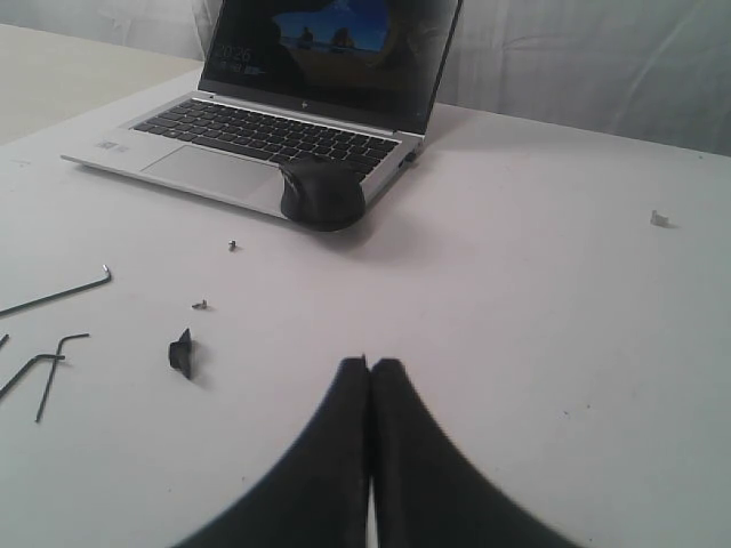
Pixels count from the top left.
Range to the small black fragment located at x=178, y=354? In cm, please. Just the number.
33.8
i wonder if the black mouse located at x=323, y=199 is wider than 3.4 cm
Yes.
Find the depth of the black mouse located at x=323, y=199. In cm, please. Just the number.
44.1
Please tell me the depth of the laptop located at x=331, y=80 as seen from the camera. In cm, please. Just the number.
63.7
